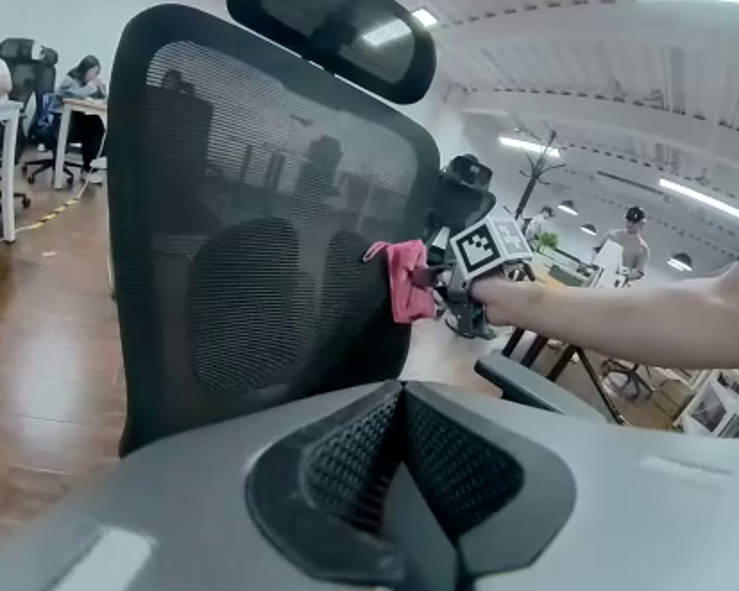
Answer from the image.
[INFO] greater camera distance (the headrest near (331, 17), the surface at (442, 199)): The surface at (442, 199)
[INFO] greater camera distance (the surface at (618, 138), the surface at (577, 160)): The surface at (577, 160)
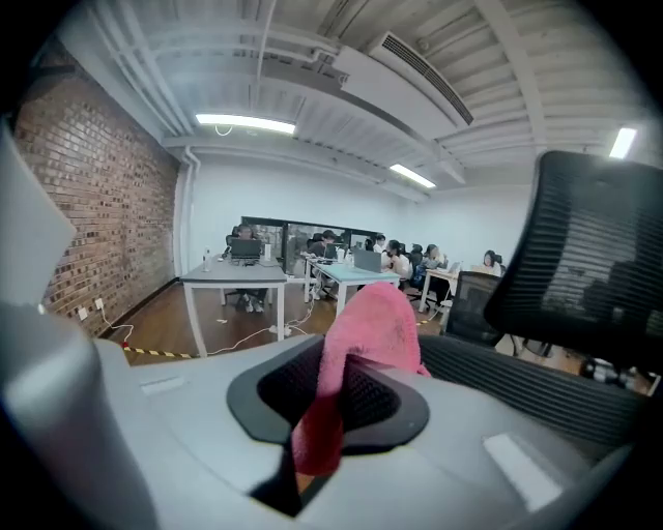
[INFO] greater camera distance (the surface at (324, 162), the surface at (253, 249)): The surface at (324, 162)
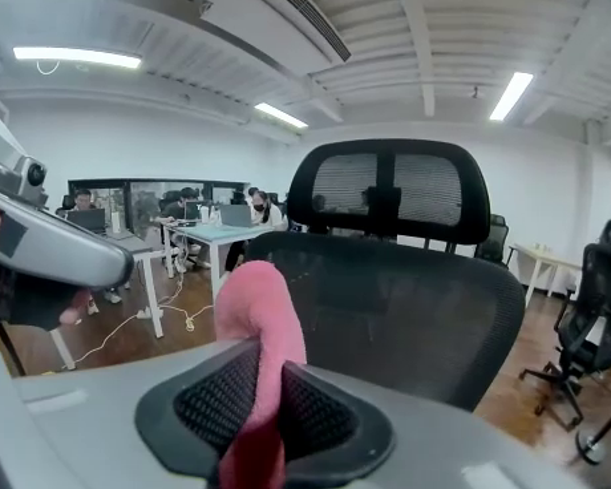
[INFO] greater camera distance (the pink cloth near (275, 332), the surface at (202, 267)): The surface at (202, 267)
